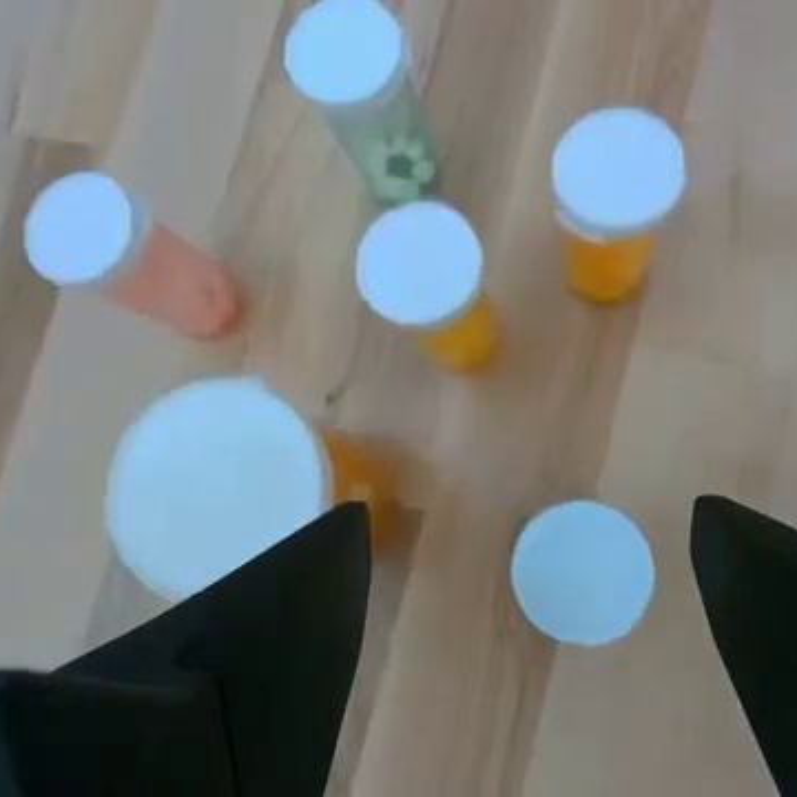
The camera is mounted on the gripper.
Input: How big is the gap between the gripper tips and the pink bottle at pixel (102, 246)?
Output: roughly 11.4 centimetres
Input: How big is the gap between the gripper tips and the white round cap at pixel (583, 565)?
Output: roughly 2.9 centimetres
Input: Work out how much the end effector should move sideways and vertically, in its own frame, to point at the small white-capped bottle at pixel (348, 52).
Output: left: 3.5 centimetres, then up: 7.5 centimetres
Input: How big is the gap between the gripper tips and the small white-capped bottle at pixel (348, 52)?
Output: roughly 11.1 centimetres
